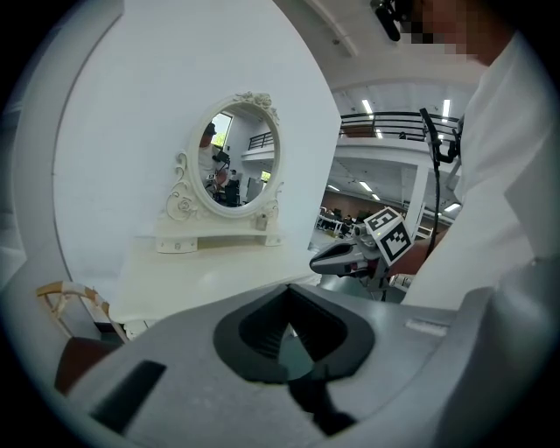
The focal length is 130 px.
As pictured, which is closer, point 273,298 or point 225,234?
point 273,298

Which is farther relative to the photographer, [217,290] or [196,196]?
[196,196]

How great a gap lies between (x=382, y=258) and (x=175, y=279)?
0.57 metres

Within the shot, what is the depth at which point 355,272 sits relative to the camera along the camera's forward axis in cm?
23.0

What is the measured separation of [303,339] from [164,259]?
0.58 m

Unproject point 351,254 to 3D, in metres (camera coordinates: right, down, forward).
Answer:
(0.134, 0.060, 0.234)

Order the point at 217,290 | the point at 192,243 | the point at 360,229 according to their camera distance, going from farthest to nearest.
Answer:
the point at 192,243
the point at 217,290
the point at 360,229

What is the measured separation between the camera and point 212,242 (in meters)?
0.66

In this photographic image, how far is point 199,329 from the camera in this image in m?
0.05

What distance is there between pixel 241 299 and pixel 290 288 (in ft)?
0.13

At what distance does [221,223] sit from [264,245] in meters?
0.30

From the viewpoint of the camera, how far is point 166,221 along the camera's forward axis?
19.10 inches

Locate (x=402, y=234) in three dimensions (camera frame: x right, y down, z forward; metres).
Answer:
(0.206, 0.019, 0.180)

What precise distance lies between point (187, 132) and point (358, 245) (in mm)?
763

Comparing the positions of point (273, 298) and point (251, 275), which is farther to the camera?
point (251, 275)

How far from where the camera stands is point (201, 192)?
22.44 inches

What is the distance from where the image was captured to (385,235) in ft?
0.61

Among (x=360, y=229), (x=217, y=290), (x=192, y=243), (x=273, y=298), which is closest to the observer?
(x=273, y=298)

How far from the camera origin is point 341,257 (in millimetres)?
235

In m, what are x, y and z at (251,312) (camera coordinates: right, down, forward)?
(-0.017, 0.051, 0.066)

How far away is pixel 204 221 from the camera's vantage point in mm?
619

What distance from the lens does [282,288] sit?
9.8 centimetres
